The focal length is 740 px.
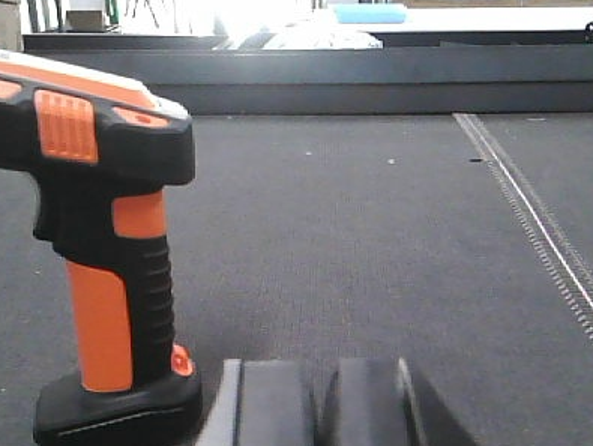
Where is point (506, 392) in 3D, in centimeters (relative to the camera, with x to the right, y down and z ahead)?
(11.1, 9.0, 39.2)

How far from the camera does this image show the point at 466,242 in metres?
0.58

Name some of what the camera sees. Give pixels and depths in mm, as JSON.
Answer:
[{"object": "scanner gun", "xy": [84, 248], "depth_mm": 326}]

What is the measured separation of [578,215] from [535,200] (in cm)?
4.6

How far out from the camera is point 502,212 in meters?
0.63

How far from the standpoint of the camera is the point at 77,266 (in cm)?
33.1

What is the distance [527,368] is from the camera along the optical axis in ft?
1.35

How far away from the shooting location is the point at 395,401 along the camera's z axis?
100 millimetres

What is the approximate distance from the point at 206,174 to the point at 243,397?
65.8cm

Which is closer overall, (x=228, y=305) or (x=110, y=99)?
(x=110, y=99)

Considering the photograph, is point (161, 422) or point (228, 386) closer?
point (228, 386)

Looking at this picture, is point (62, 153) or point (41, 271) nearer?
point (62, 153)

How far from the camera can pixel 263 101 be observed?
3.179 feet

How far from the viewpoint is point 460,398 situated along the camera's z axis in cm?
38.9

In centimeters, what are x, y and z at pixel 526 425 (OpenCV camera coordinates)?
(11.3, 10.0, 36.7)

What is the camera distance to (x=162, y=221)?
0.34 meters

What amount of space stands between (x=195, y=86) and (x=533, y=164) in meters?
0.44

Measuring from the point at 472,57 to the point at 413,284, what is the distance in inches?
19.82
